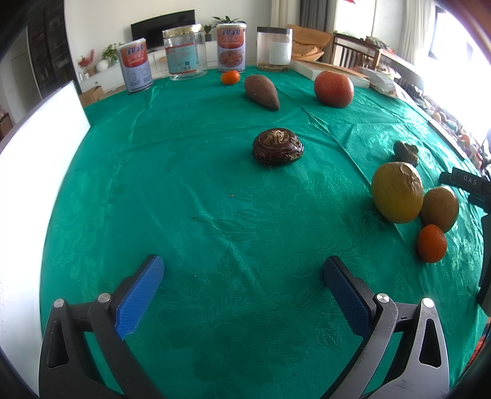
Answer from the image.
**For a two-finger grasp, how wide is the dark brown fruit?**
about 4 centimeters

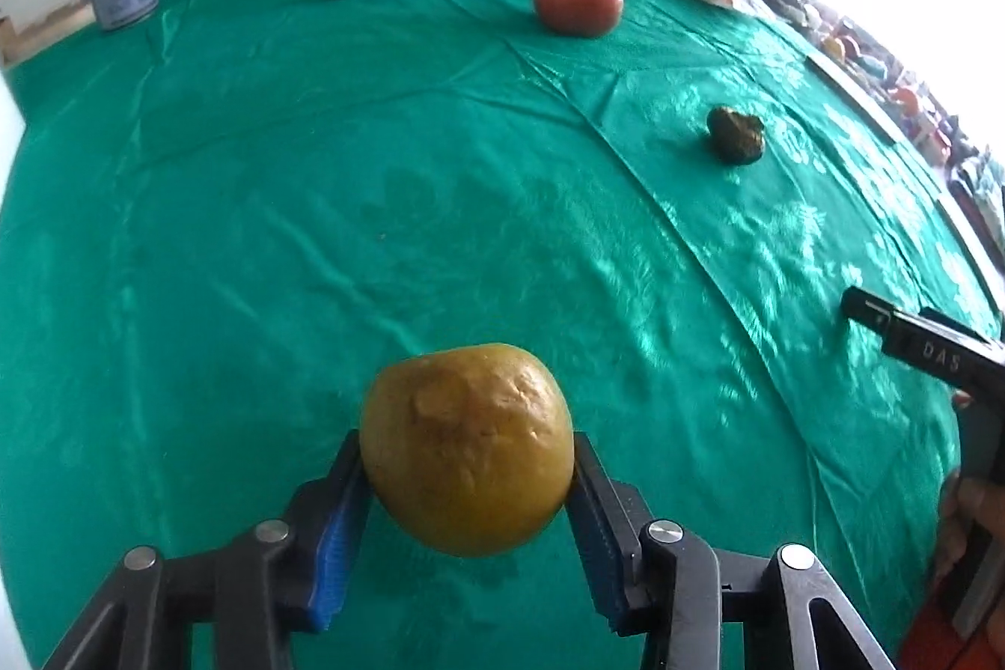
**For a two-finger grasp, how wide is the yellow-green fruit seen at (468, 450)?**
about 4 centimeters

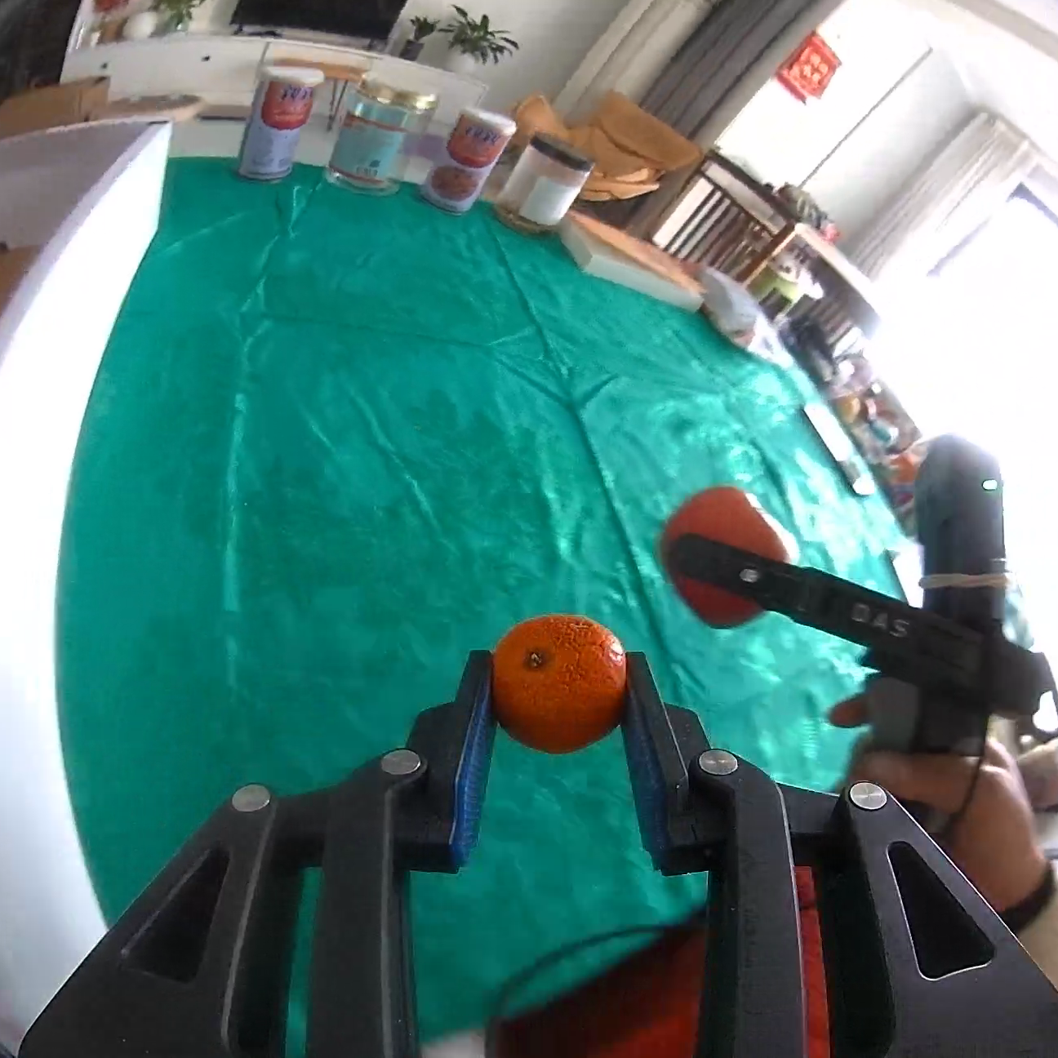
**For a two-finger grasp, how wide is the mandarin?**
about 3 centimeters

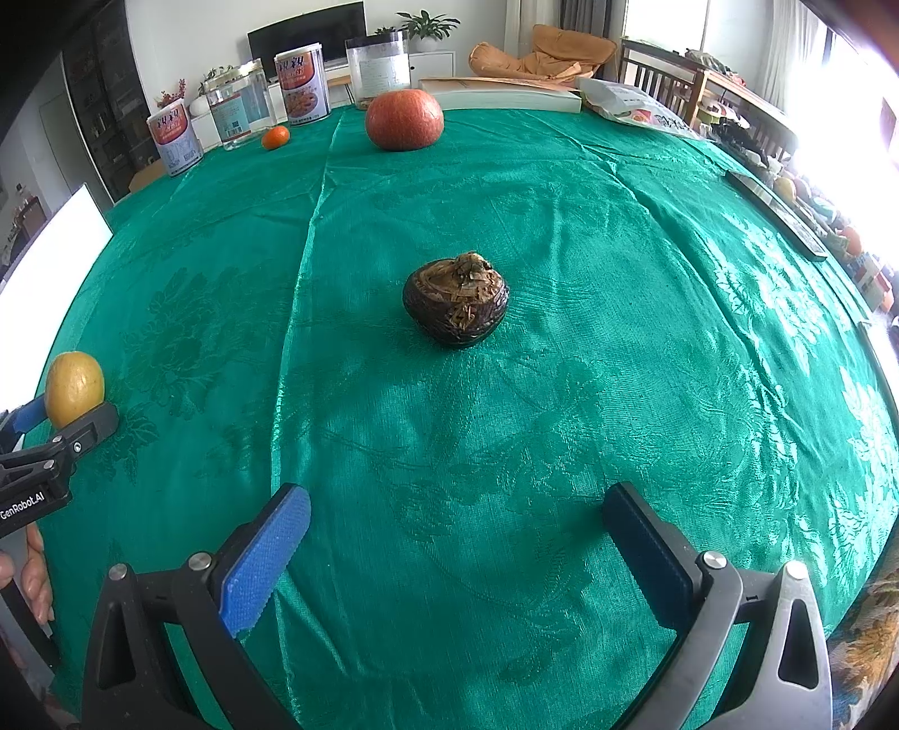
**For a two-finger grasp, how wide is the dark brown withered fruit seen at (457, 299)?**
about 4 centimeters

